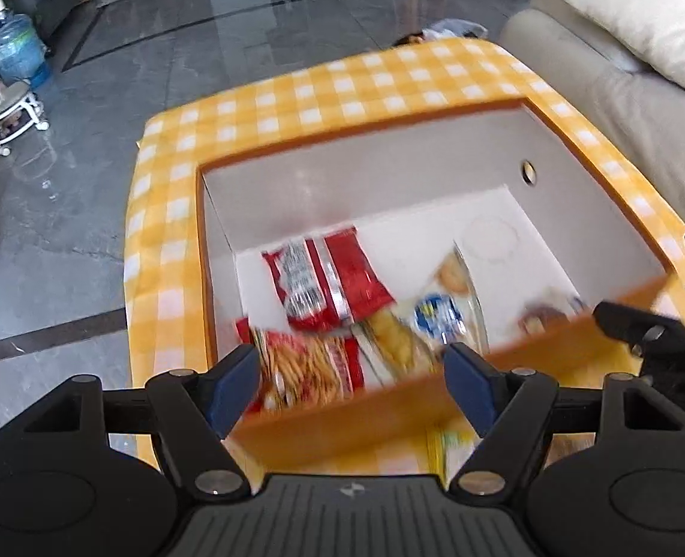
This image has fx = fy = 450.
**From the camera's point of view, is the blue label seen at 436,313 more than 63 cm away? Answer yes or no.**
no

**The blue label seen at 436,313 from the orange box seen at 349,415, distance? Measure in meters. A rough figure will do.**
Straight line: 0.10 m.

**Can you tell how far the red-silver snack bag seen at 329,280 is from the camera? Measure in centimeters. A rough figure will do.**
Approximately 34 cm.

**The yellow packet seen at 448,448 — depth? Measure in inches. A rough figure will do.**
I'd say 11 in.

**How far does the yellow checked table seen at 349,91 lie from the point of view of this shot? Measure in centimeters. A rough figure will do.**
Approximately 55 cm.

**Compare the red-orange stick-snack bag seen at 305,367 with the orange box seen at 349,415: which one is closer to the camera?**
the orange box

